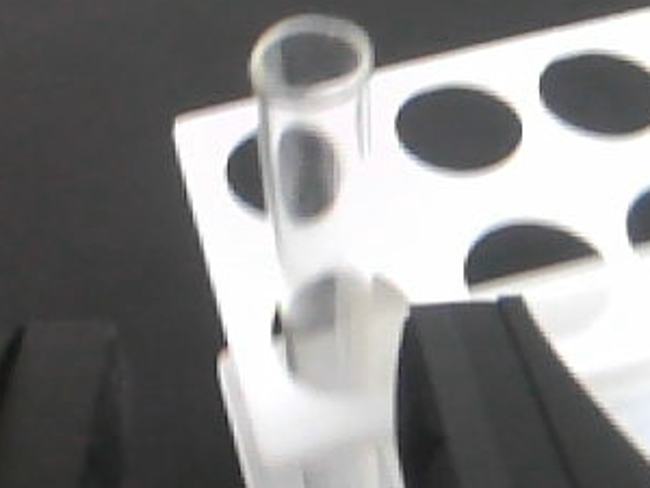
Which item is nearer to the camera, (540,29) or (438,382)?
(438,382)

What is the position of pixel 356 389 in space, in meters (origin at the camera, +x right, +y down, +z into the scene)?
(0.005, 0.021, 0.164)

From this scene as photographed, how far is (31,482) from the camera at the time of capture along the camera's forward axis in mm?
88

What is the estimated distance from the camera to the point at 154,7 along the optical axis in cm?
34.9

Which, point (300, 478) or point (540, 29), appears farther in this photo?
point (540, 29)

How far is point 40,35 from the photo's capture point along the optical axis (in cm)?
34.1

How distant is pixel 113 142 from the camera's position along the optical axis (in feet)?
1.030

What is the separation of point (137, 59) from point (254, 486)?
15.0cm

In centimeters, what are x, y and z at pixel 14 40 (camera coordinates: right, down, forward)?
(-10.2, -6.6, 34.0)

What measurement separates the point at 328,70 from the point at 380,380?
0.052m

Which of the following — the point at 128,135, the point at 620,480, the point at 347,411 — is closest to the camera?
the point at 620,480

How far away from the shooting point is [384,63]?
332 millimetres

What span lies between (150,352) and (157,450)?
0.086 ft

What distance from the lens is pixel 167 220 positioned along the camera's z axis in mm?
297

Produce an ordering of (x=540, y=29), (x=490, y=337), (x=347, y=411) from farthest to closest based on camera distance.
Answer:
(x=540, y=29) > (x=347, y=411) > (x=490, y=337)

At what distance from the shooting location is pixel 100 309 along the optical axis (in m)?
0.281

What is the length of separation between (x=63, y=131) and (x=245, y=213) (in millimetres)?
152

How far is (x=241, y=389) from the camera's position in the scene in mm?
165

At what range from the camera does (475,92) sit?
198mm

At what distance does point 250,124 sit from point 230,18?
16.1cm

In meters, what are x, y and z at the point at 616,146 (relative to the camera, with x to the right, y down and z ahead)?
(0.051, -0.017, 0.190)
